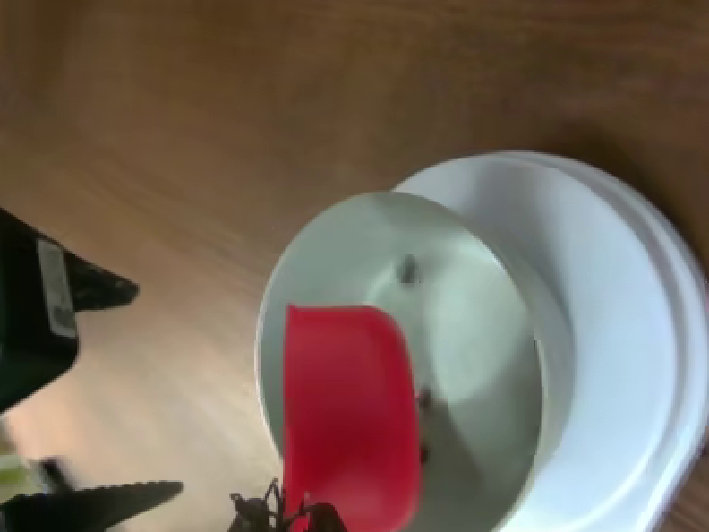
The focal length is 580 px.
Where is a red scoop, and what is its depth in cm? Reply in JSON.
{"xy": [350, 393], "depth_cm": 13.1}
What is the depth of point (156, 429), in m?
0.47
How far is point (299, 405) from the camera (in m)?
0.13
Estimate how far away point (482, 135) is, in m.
0.25
